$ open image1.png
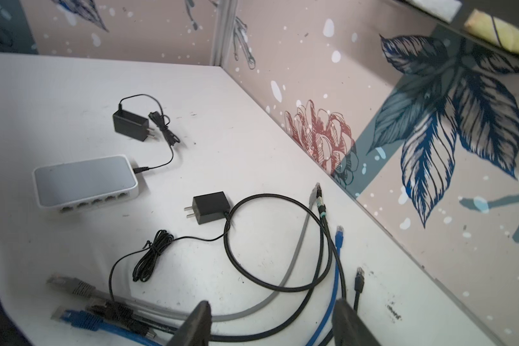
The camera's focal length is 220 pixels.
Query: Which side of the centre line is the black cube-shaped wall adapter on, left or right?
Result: left
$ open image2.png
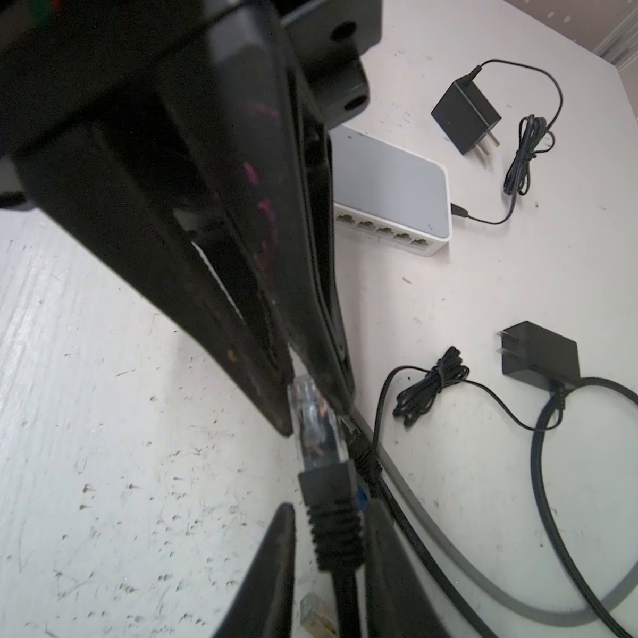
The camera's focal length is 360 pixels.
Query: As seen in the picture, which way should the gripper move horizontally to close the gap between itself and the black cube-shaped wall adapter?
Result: right
